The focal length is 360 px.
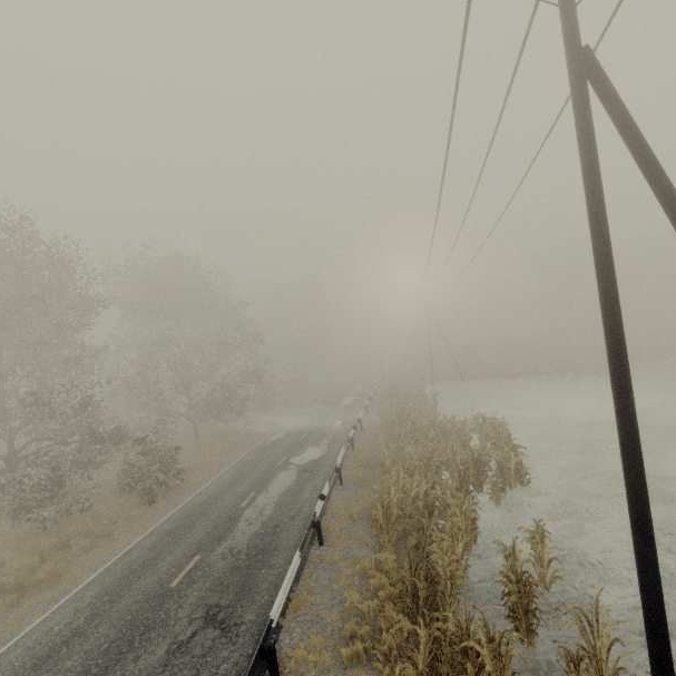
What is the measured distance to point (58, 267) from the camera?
58.8 feet

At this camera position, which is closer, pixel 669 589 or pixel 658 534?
pixel 669 589

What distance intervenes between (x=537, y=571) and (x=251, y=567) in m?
8.25

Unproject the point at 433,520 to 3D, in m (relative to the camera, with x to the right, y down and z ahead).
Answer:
(2.93, 5.58, 10.84)

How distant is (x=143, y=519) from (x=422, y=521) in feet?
43.4

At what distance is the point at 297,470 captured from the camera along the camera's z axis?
64.0 ft

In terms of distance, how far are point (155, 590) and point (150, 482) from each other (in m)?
8.53

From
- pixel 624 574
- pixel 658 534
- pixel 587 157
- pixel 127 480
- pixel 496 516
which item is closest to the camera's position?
pixel 587 157

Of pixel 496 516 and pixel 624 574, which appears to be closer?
pixel 624 574

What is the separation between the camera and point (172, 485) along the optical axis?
2021 cm

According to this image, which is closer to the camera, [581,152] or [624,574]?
[581,152]

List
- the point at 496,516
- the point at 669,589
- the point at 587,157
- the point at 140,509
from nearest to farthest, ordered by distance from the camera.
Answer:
the point at 587,157 → the point at 669,589 → the point at 496,516 → the point at 140,509

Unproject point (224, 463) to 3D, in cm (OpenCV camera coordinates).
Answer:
(-757, 843, 2396)

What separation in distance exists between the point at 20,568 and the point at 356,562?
42.3 feet

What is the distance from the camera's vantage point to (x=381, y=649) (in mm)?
7544

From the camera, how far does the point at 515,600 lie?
7.46 metres

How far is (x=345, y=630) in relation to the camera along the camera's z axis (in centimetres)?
833

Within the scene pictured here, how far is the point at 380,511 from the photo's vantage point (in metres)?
10.9

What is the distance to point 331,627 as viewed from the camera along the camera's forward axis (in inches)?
341

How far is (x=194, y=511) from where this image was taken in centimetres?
1630

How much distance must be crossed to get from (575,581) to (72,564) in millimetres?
17096
